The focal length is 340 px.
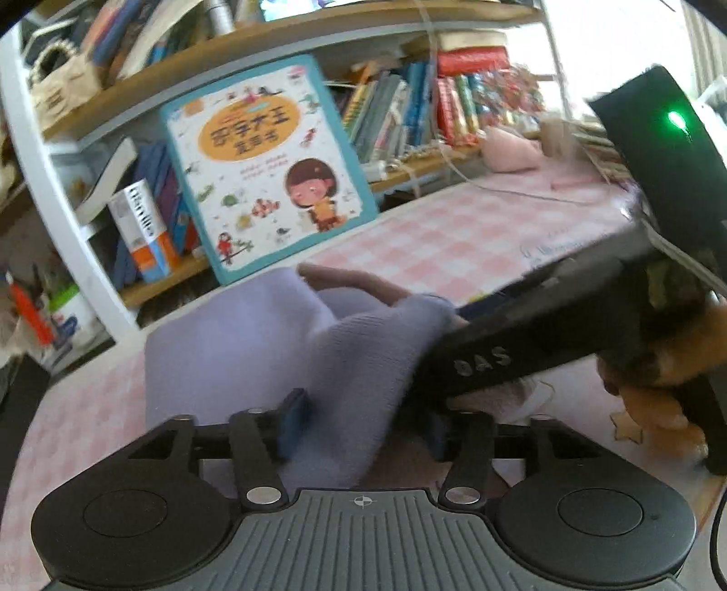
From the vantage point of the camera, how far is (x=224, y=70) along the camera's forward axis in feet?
1.333

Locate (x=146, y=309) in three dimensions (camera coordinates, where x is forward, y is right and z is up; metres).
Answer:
(0.458, -0.344, 0.007)

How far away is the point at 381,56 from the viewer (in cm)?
51.7

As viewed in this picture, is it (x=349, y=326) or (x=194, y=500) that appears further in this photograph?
(x=349, y=326)

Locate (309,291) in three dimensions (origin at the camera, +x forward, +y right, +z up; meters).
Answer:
(0.235, -0.039, 0.015)

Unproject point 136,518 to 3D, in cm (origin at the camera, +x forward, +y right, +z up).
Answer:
(4.5, -4.3, -3.9)

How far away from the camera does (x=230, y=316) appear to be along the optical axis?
0.230 metres

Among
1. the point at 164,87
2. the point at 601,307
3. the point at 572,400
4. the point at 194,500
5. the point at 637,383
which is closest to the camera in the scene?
the point at 194,500

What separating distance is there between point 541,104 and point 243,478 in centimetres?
80.9

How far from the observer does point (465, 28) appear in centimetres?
47.8

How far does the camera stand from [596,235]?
0.288 m

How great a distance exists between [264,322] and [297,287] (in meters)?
0.039

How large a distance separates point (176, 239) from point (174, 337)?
311 millimetres

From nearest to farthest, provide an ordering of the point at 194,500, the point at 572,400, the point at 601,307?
the point at 194,500
the point at 601,307
the point at 572,400

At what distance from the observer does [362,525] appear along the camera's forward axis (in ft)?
0.171

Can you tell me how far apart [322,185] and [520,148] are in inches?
13.15

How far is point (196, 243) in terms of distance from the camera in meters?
0.458

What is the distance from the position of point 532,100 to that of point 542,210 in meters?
0.392

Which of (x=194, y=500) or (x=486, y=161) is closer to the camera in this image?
(x=194, y=500)

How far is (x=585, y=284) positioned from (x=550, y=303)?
12mm

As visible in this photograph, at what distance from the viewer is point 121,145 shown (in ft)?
1.106

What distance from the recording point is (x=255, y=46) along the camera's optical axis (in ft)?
1.225
